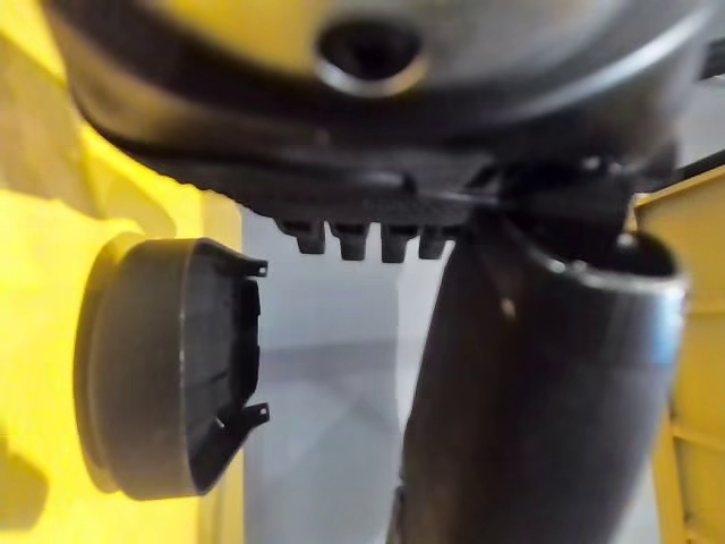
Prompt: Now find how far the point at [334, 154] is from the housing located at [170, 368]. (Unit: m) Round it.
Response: Close to 0.14 metres.

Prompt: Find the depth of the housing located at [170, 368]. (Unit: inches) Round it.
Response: 6 inches, roughly.

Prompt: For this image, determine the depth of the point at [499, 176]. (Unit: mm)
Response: 51 millimetres from the camera.

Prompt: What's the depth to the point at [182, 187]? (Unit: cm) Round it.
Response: Estimated at 27 centimetres.

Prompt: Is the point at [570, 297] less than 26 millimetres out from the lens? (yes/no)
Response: no

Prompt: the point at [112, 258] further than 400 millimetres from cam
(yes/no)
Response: no

